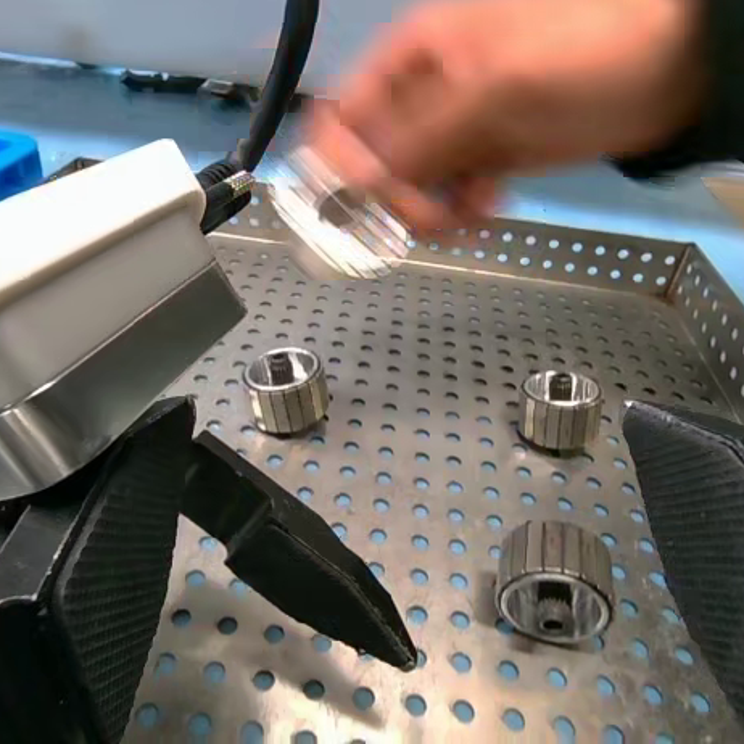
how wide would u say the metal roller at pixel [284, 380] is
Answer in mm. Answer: roughly 30 millimetres
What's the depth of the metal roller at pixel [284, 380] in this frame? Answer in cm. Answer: roughly 26.4 centimetres
